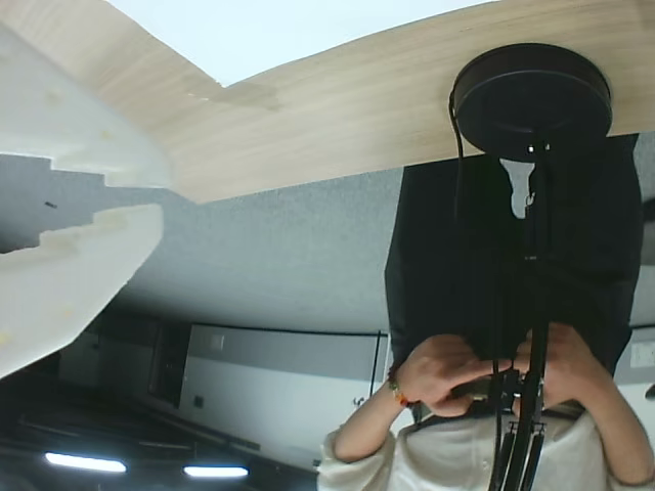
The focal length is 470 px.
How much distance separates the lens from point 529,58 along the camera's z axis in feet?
0.818

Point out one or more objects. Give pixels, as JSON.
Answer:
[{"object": "person", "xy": [480, 431]}]

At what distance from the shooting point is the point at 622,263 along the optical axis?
0.438 meters
